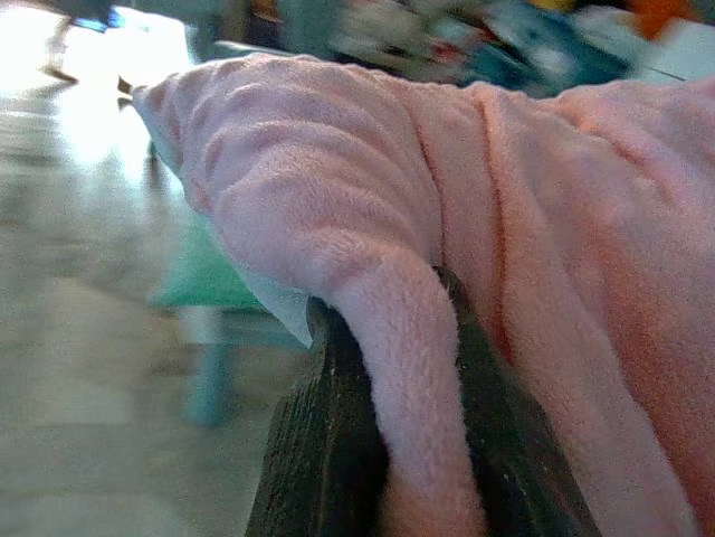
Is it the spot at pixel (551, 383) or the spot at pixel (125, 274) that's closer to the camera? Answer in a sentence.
The spot at pixel (551, 383) is nearer the lens.
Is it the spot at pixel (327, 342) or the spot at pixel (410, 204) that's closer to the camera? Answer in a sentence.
The spot at pixel (327, 342) is nearer the lens.
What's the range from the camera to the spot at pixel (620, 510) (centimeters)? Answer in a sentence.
It's roughly 7.0cm from the lens.
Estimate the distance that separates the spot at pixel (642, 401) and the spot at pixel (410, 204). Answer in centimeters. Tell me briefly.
Estimated: 5.9cm.
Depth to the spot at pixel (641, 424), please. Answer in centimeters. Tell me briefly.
8.0cm or so.
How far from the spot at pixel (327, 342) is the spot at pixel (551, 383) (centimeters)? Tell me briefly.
3.9cm or so.
